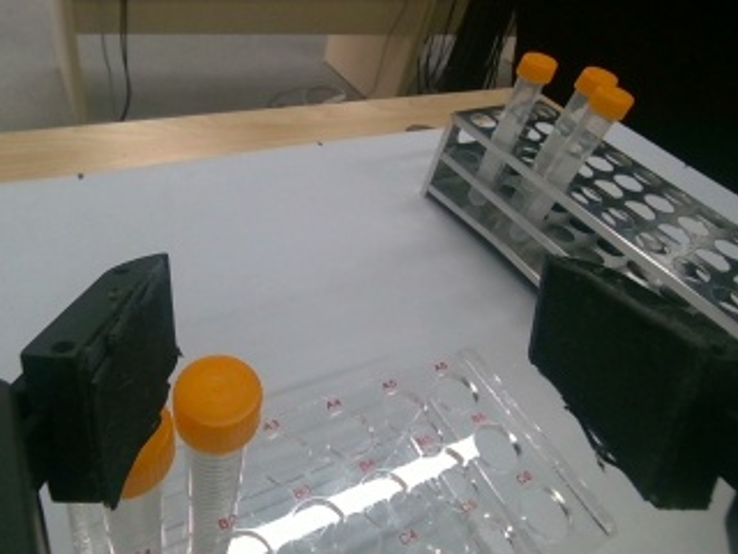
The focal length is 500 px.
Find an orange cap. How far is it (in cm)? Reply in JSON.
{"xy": [217, 386], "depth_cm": 11.6}
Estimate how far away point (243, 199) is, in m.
0.370
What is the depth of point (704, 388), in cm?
6.5
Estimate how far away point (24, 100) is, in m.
1.730
